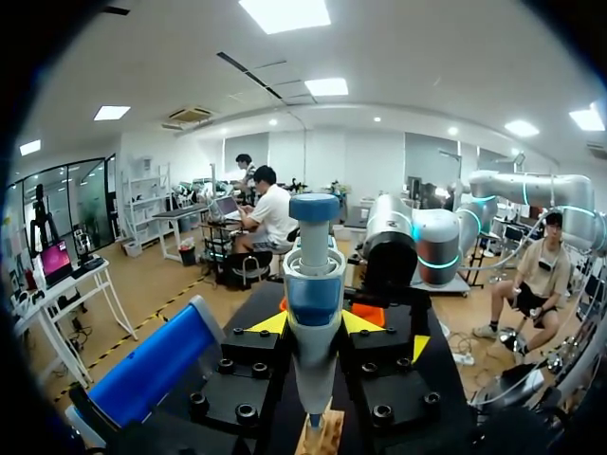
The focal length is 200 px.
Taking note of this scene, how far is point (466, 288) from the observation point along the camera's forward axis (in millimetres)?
1775

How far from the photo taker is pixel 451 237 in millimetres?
334

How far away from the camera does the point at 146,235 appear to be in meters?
3.174

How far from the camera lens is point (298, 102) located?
3211 mm

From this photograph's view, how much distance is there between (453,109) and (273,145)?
4.647 meters

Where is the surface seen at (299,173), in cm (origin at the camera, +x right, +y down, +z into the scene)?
(-35.3, -170.7, 530.6)

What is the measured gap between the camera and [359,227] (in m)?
1.760

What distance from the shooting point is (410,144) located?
450.2 centimetres

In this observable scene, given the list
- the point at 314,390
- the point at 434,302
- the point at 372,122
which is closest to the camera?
the point at 314,390

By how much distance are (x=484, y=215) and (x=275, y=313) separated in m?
0.748

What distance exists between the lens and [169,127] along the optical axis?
294.9cm

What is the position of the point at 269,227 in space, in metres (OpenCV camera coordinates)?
(-0.425, -0.085, 1.992)

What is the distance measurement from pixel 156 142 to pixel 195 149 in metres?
1.473

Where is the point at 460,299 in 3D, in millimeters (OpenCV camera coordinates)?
(1698, 718, 1769)

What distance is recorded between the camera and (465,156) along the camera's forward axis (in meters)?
4.174

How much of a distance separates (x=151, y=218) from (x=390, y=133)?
19.738ft

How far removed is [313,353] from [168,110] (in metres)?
4.202

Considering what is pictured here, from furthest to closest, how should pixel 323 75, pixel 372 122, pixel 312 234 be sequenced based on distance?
pixel 372 122 > pixel 323 75 > pixel 312 234

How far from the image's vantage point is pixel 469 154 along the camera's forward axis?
13.477 feet

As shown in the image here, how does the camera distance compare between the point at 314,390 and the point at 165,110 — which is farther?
the point at 165,110

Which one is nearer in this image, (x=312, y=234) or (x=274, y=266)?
(x=312, y=234)

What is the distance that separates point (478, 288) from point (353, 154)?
4.227 m
